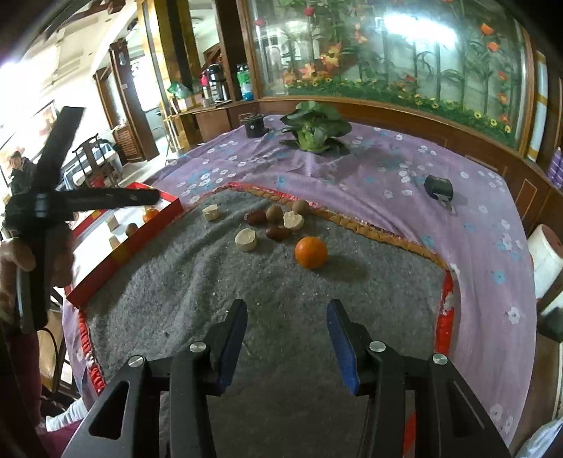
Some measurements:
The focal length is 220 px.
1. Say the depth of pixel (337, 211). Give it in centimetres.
Approximately 28.3 centimetres.
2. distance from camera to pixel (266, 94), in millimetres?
Around 1288 millimetres.
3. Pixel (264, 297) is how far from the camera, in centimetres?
21.8 centimetres.
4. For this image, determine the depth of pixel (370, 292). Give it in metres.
That's 0.205 metres.
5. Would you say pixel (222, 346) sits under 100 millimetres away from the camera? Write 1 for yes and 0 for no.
1
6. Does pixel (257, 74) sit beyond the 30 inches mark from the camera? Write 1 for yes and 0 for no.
1
